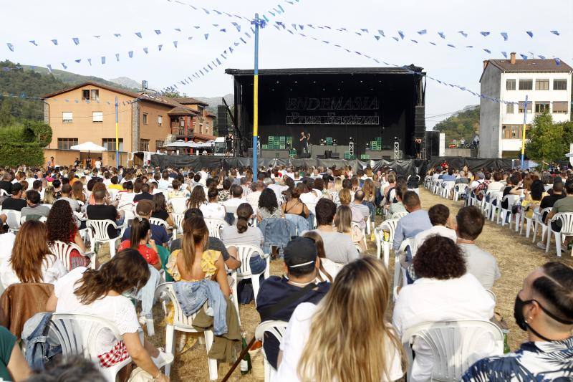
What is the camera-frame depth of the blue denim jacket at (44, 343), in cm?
263.9
